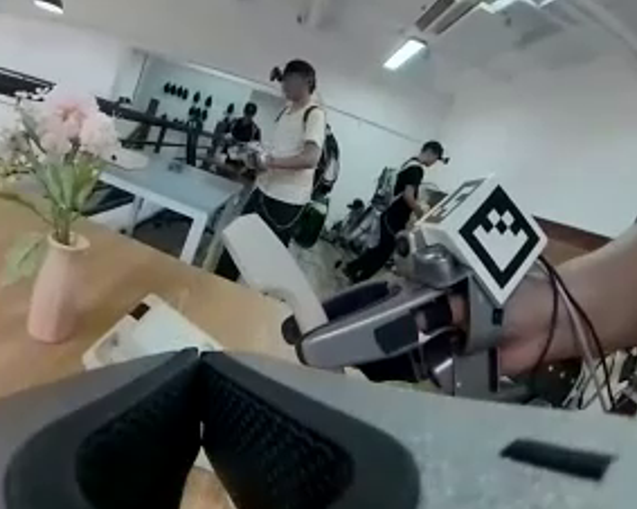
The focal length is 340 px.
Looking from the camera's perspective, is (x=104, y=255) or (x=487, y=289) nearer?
(x=487, y=289)

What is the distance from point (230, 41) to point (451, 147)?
13.120ft

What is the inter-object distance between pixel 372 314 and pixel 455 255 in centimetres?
7.0

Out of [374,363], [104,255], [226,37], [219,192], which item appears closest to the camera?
[374,363]

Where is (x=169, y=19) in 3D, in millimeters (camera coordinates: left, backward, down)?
(2300, -4525, -4041)

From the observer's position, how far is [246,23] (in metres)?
4.812

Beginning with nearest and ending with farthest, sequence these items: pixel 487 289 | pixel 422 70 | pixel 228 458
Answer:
pixel 228 458 < pixel 487 289 < pixel 422 70

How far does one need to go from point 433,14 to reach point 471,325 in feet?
11.784

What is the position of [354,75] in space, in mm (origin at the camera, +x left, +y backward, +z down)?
(-752, -5405, -2930)

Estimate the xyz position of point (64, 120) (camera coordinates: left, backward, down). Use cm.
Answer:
(24.1, -24.7, -12.7)

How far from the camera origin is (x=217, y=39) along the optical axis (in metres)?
4.815

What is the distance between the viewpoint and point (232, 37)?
4.847 metres

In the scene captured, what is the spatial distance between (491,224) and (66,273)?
0.394 metres

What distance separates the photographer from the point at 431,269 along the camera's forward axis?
0.854 feet

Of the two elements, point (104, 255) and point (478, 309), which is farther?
point (104, 255)

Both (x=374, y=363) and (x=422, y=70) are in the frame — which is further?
(x=422, y=70)

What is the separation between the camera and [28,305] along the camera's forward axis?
0.339 m

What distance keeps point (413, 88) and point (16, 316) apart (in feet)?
20.844

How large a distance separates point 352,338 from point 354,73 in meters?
6.017

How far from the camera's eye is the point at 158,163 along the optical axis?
1.776 metres

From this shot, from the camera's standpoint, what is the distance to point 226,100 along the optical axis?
545.4 centimetres

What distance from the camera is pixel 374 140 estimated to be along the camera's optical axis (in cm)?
578.8

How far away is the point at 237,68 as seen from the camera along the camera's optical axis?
5028mm
